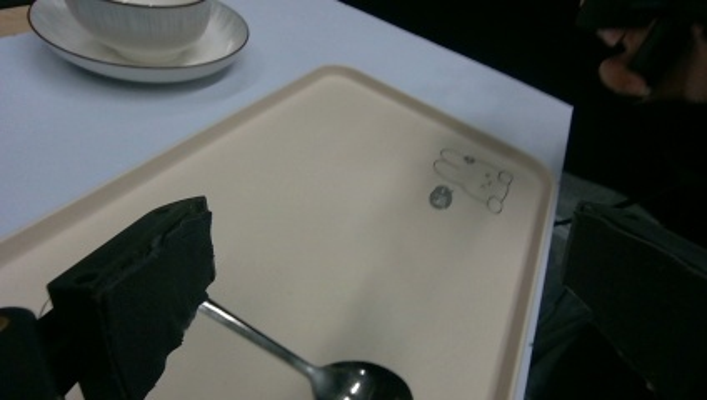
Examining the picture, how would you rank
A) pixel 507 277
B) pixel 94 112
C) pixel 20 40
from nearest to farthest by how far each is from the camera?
pixel 507 277 < pixel 94 112 < pixel 20 40

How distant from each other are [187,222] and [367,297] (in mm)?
163

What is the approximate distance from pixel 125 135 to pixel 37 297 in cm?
13.8

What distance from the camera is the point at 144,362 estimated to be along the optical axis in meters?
0.06

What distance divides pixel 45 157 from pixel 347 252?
0.706ft

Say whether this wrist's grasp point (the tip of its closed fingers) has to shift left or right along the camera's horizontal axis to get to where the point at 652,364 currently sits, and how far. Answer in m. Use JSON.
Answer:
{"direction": "right", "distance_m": 0.045}

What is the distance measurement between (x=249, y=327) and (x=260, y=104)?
0.20 m

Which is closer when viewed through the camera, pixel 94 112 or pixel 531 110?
pixel 94 112

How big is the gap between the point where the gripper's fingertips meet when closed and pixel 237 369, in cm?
12.1

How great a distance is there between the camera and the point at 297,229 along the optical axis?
248 mm

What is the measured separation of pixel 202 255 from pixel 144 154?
0.22m

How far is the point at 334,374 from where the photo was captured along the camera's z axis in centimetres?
18.8

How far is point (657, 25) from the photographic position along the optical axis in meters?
0.26

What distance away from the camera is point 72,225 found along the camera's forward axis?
8.26 inches

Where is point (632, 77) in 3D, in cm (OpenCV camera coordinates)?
(21.2, -9.4, 27.3)

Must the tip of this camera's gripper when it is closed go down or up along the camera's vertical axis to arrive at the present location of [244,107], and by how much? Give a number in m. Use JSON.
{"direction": "up", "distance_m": 0.087}

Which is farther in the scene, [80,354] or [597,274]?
[597,274]

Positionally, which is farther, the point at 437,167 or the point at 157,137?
the point at 437,167

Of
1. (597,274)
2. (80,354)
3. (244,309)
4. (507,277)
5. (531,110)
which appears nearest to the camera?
(80,354)

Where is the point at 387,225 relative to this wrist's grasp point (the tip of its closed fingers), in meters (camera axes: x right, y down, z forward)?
(0.016, 0.011, 0.156)

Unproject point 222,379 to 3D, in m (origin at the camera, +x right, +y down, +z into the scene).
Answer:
(-0.063, 0.087, 0.174)

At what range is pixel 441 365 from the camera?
0.20 metres

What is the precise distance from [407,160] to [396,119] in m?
0.07

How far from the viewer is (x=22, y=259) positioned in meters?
0.19

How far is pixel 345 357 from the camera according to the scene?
19.5 centimetres

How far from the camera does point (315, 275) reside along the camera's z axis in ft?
0.74

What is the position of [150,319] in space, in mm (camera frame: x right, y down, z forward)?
(-37, 22, 66)
